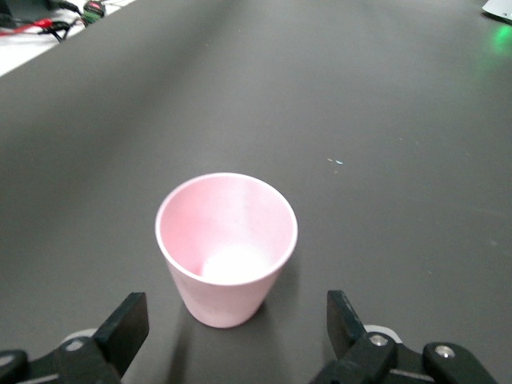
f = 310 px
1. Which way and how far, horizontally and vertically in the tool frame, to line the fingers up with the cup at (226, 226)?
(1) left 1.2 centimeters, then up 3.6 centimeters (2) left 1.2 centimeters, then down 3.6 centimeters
(1)
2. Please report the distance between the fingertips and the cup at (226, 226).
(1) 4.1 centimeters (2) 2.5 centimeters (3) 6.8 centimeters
(3)
